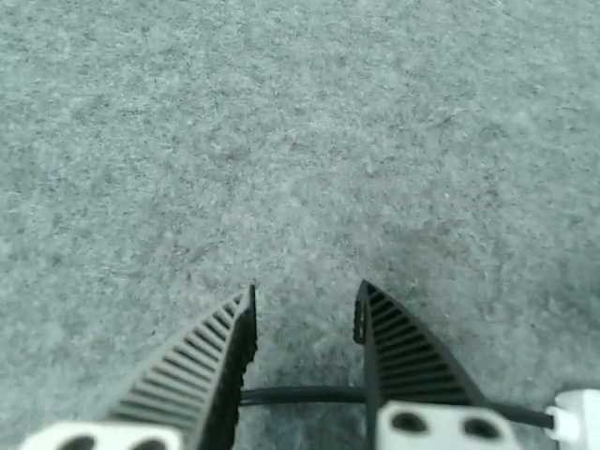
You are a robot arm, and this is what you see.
Operator: I'd like to know which is nearer the camera: the spot at (429, 399) or the spot at (134, 307).
(1) the spot at (429, 399)
(2) the spot at (134, 307)
Robot: (1) the spot at (429, 399)
Operator: Distance from camera to the spot at (117, 188): does it exceed 300 mm?
(1) Yes
(2) No
Robot: (2) No
Operator: How far from the spot at (134, 307) is the spot at (486, 307)?
(1) 152 mm
(2) 289 mm
(3) 80 mm
Robot: (1) 152 mm
